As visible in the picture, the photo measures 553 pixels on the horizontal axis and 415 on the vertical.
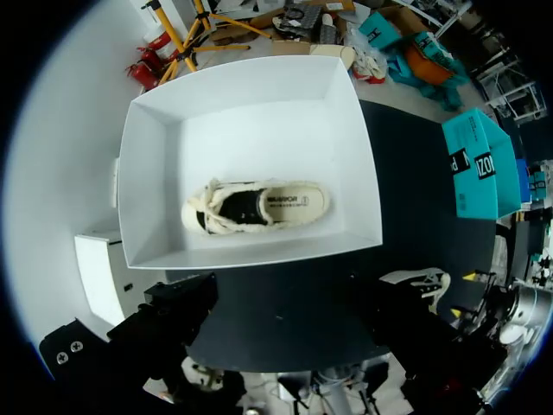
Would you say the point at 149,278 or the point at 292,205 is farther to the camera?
the point at 149,278

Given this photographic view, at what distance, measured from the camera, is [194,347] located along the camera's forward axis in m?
0.35

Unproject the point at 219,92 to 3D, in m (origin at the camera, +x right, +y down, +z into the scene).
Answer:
(-0.118, -0.225, 0.277)

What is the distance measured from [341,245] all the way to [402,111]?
1.327 feet

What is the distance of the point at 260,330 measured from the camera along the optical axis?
13.61 inches

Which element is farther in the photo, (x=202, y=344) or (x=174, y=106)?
(x=202, y=344)

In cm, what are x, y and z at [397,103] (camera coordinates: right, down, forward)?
(96.7, -90.4, 108.6)

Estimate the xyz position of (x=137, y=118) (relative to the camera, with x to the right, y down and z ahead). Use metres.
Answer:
(-0.275, -0.180, 0.233)

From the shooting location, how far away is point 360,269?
34.6 centimetres

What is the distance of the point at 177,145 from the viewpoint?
0.34m

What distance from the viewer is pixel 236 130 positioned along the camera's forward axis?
0.34m

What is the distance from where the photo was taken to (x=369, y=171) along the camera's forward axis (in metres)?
0.21

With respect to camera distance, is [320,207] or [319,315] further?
[319,315]

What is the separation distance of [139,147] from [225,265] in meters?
0.28

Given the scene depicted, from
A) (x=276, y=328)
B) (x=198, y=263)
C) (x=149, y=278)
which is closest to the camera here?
(x=198, y=263)

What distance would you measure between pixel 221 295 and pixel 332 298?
0.23 metres

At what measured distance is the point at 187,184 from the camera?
0.34m

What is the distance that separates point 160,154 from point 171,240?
0.629 feet

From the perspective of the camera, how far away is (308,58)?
0.684 ft

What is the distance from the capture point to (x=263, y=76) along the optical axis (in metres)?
0.25

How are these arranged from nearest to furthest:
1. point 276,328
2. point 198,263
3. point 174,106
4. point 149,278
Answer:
point 198,263
point 174,106
point 276,328
point 149,278

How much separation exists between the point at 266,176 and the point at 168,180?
220mm

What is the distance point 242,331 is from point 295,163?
0.38 metres
